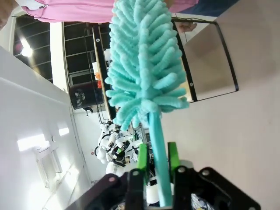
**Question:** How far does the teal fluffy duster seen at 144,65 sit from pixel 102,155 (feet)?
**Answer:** Approx. 7.0 ft

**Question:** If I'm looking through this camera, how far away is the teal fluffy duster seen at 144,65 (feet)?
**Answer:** Approx. 0.4 ft

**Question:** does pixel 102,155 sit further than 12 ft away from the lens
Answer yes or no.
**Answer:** No

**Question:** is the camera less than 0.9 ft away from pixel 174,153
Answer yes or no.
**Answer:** Yes

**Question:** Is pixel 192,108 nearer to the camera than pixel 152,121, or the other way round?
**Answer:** Pixel 152,121

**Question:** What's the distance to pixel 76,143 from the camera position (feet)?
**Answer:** Approx. 16.9 ft

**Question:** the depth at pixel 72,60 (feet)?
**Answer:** Approx. 17.2 ft

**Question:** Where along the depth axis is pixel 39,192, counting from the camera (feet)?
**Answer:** Approx. 6.6 ft

